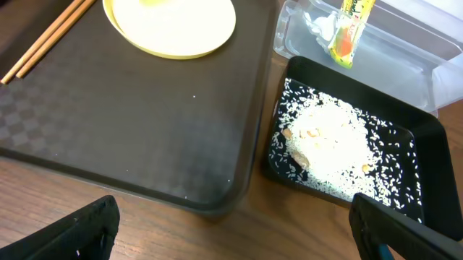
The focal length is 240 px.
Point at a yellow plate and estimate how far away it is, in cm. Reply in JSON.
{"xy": [181, 37], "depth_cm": 34.0}
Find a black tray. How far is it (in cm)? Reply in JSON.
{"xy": [135, 120], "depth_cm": 27.6}
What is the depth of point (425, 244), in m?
0.06
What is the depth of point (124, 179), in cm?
24.8
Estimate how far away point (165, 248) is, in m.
0.23
